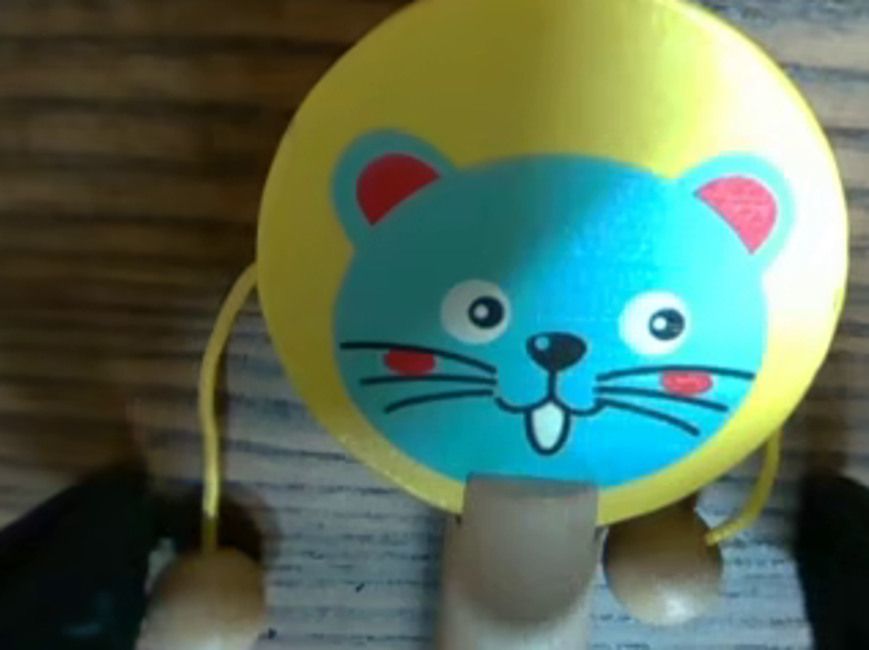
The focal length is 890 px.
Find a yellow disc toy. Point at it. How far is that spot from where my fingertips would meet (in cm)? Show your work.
Where the fingertips would meet: pixel (469, 508), depth ≈ 9.5 cm
Yellow disc toy: pixel (552, 283), depth ≈ 7.4 cm
Forward = object depth - fingertip depth = 7.4 - 9.5 = -2.1 cm
Right of the fingertips ≈ 0.7 cm
Down from the fingertips ≈ -2.6 cm
Distance = √(forward² + right² + down²) = √((-2.1)² + 0.7² + (-2.6)²) = 3.4 cm
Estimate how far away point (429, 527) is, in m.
0.096
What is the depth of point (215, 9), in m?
0.077
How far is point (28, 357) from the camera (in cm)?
8.9
